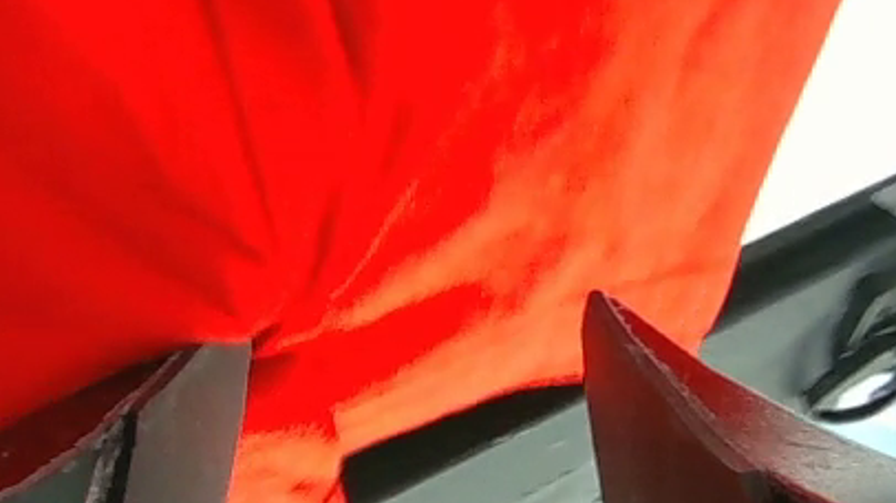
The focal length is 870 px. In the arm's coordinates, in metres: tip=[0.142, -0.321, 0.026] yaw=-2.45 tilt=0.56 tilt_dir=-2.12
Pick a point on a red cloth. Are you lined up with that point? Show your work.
Red cloth: pixel (340, 23)
Spot straight below the gripper: (387, 294)
Gap right in the image ≈ -0.004 m
Gap up in the image ≈ 0.053 m
Image right, in the arm's axes = (cos(yaw), sin(yaw)) = (cos(-2.45), sin(-2.45)) = (-0.770, -0.638)
Image up, in the arm's axes = (-sin(yaw), cos(yaw)) = (0.638, -0.770)
Move = gap right × image right + gap up × image up = -0.004 × (-0.770, -0.638) + 0.053 × (0.638, -0.770) = (0.037, -0.038) m
Target = tip + move = (0.142, -0.321) + (0.037, -0.038) = (0.179, -0.359) m
Distance to move = √(0.037² + (-0.038)²) = 0.053 m
Lined up (within 0.02 m)? 0.053 ≥ 0.02, so no
